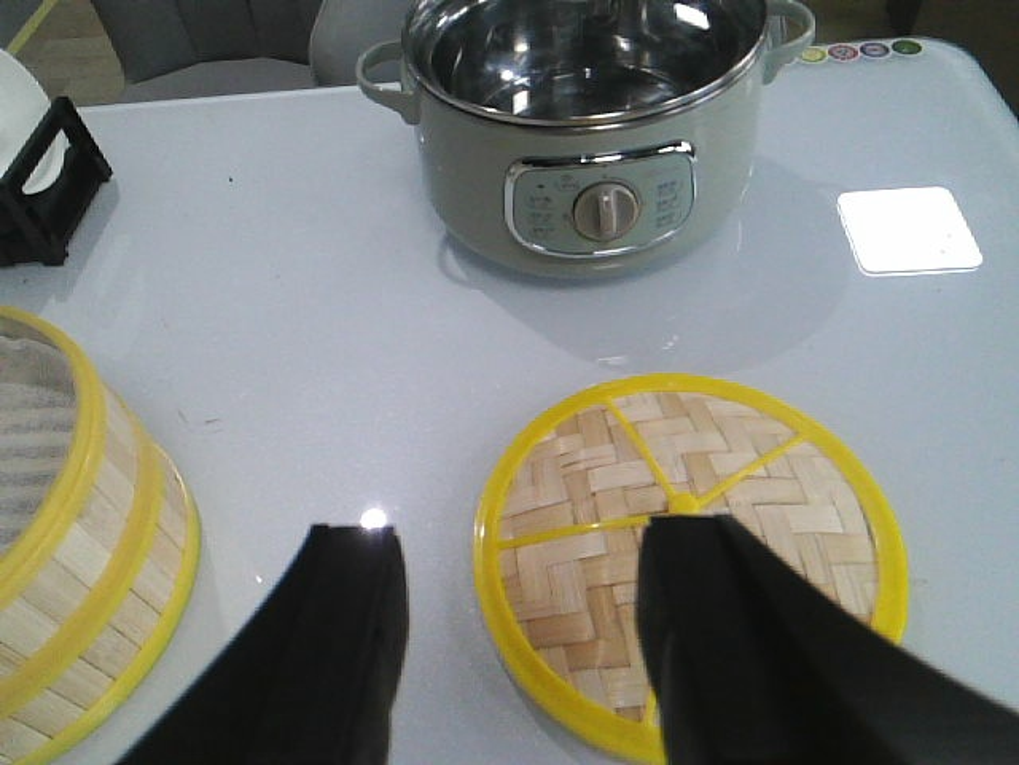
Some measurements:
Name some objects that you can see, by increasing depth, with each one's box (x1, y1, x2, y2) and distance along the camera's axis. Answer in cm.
1. woven bamboo basket: [0, 308, 199, 765], 36.1 cm
2. woven bamboo basket: [474, 375, 906, 763], 41.8 cm
3. black dish rack: [0, 97, 111, 266], 60.7 cm
4. gray chair: [92, 0, 322, 102], 138.7 cm

